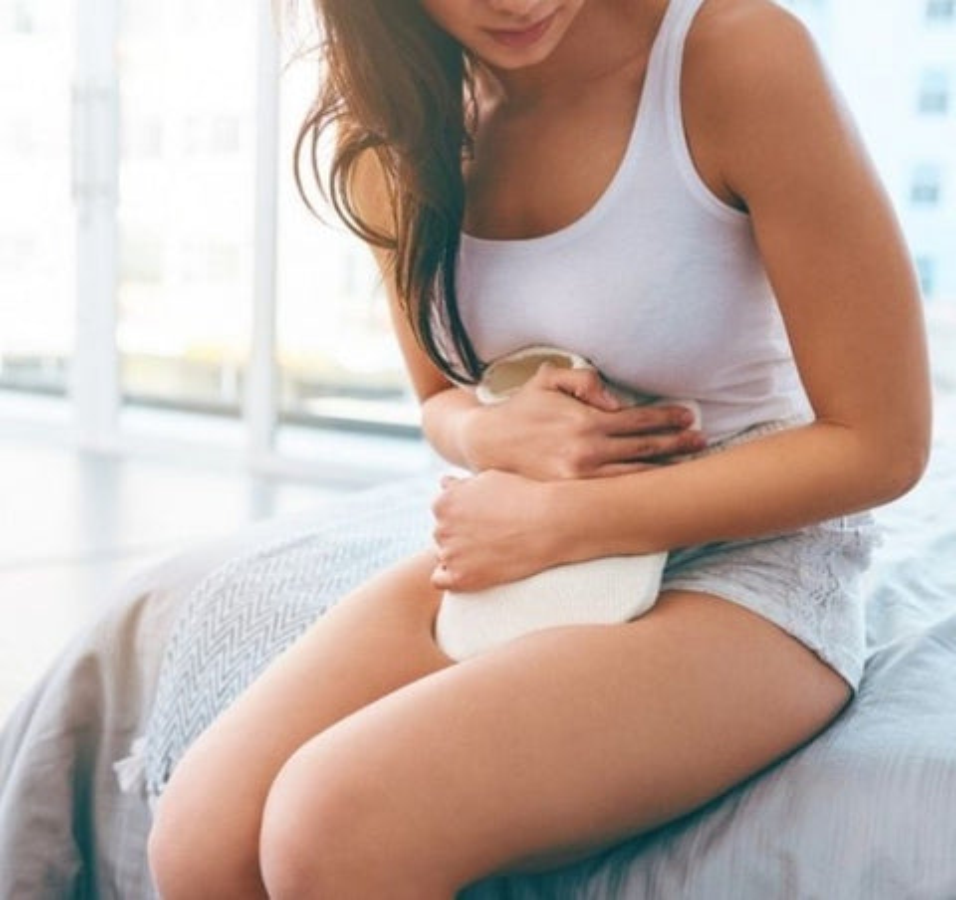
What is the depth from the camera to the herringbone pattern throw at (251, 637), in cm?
133.7
